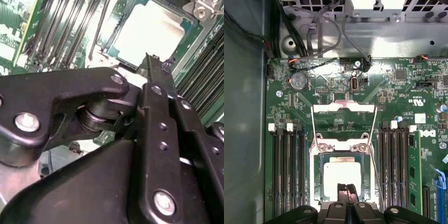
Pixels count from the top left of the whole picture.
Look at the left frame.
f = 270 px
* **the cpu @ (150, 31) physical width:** 0.042m
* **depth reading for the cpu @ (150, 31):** 0.195m
